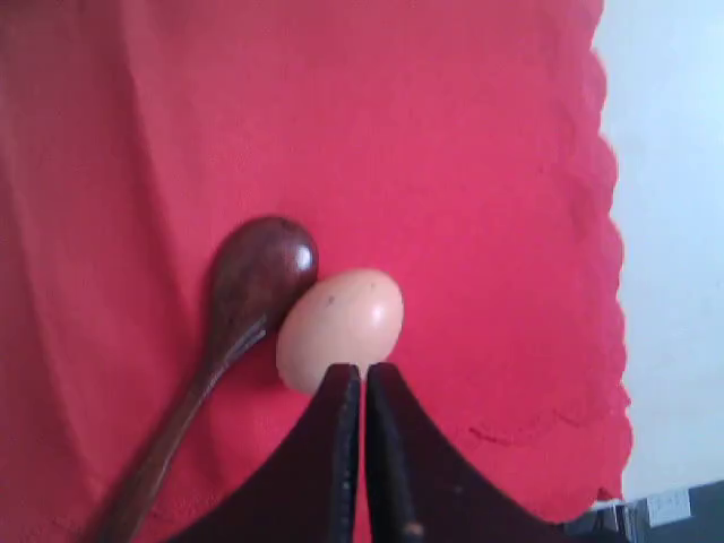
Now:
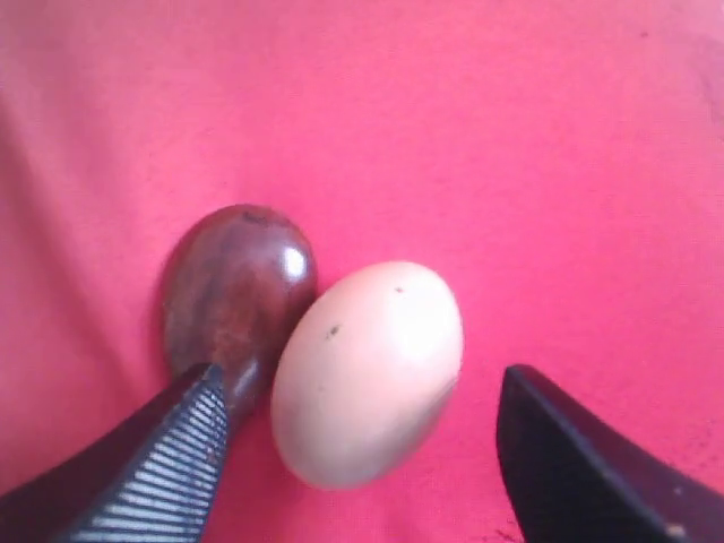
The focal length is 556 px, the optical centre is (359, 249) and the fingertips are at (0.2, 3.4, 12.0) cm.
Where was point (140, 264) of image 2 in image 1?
[206, 240]
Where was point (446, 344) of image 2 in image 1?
[393, 321]
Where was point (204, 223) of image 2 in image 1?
[252, 221]
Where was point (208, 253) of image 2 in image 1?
[254, 242]
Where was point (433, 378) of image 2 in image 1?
[382, 339]
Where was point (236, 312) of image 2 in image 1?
[265, 282]
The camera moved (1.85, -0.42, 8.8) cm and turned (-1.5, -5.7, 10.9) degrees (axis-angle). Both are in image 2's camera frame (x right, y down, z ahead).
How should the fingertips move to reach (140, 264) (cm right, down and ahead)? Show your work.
Same point in image 1: (206, 240)
Lens distortion: small
With the camera's turn undone = (206, 240) rotated by (1.5, 5.7, -10.9) degrees = (263, 249)
Disparity in x = 263 - 140 = 123 px
Pixels from centre = 263 - 359 = -96 px
Depth = (focal length * move right - pixels from centre * move ahead) / disparity = (556 * 1.85 - (-96) * 8.8) / 123 = (1028.6 - (-844.8)) / 123 = 1873.4 / 123 = 15.2 cm
Right of the camera = (x - centre x) * depth / focal length = (140 - 359) * 15.2 / 556 = -6.0 cm
Down from the camera = (y - centre y) * depth / focal length = (264 - 249) * 15.2 / 556 = 0.4 cm
Offset = (right, down, depth) - fingertips = (-6.0, 0.4, 15.2) - (0.2, 3.4, 12.0) = (-6.2, -3.0, 3.2) cm
Between the fingers? no
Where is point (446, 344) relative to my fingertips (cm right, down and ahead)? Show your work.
Same point in image 1: (393, 321)
Lens distortion: small
With the camera's turn undone = (393, 321) rotated by (1.5, 5.7, -10.9) degrees = (460, 294)
Disparity in y = 294 - 344 = -50 px
Pixels from centre = 294 - 249 = 45 px
Depth = (focal length * move down - pixels from centre * move ahead) / disparity = (556 * (-0.42) - 45 * 8.8) / (-50) = (-233.52 - 396) / (-50) = -629.52 / (-50) = 12.6 cm
Right of the camera = (x - centre x) * depth / focal length = (446 - 359) * 12.6 / 556 = 2.0 cm
Down from the camera = (y - centre y) * depth / focal length = (344 - 249) * 12.6 / 556 = 2.2 cm
Offset = (right, down, depth) - fingertips = (2.0, 2.2, 12.6) - (0.2, 3.4, 12.0) = (1.8, -1.2, 0.6) cm
Between the fingers? maybe
